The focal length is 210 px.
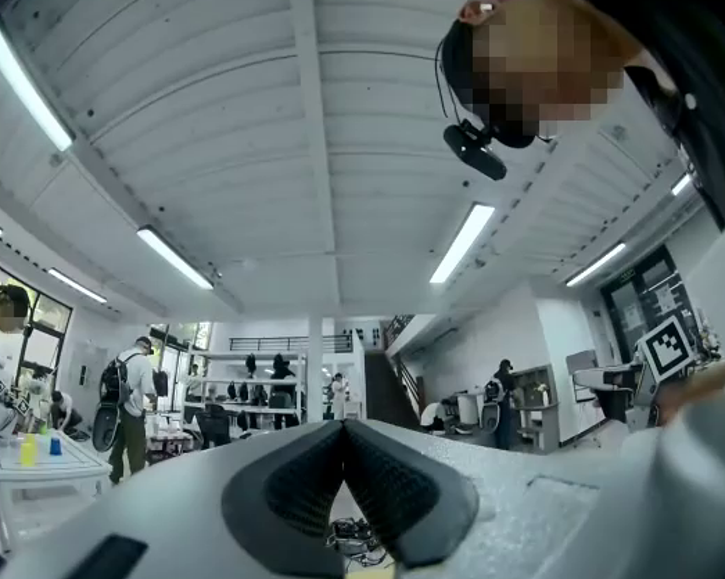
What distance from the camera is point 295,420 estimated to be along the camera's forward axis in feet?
7.780

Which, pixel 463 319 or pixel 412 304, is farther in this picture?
pixel 463 319

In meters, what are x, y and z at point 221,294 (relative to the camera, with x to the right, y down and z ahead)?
(-2.253, 0.034, 2.921)

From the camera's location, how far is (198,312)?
135.64 inches

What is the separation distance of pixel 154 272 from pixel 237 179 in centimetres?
229.2

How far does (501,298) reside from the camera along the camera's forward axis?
12.600 ft

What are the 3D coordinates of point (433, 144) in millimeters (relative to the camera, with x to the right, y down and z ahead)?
(572, -1154, 1495)

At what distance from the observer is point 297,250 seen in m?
2.470

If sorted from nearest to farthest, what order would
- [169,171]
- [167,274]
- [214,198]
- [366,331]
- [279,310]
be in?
[169,171], [214,198], [167,274], [279,310], [366,331]

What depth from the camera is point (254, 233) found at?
2125 millimetres

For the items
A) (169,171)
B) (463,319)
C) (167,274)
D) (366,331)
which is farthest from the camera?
(366,331)

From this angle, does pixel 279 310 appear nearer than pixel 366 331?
Yes

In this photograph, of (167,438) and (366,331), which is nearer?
(167,438)

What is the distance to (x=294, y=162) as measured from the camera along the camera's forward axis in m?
1.525

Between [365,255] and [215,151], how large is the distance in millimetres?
1957

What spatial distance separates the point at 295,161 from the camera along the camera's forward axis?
4.979 ft

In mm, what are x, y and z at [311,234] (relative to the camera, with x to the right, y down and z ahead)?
(-561, -618, 2269)

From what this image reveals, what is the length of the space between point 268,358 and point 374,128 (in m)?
3.056

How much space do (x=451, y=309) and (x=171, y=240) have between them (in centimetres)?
458.7

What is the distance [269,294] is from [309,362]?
4.390 ft

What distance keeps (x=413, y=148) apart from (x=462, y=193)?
71.3cm

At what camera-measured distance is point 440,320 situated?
179.49 inches

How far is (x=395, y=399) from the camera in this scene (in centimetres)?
537.9
